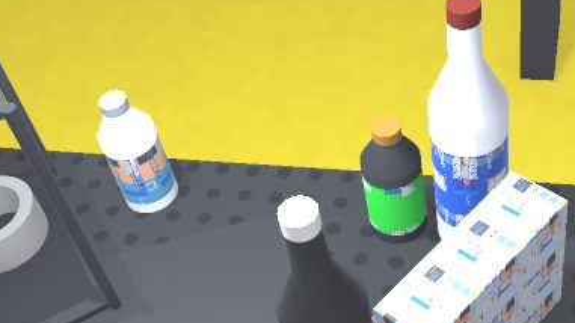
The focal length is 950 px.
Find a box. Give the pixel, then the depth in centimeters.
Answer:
[473,301], 78.3 centimeters

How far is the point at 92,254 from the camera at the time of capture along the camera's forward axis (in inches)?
38.28

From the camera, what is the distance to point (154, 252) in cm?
108.3

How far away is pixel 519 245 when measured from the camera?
31.98 inches

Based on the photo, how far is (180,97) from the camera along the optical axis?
2.432 meters

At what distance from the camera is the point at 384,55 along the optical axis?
2409 mm

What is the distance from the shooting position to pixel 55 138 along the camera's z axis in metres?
2.408

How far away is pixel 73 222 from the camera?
933 millimetres

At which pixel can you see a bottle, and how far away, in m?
(393, 183), 0.960 m

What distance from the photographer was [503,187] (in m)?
0.860
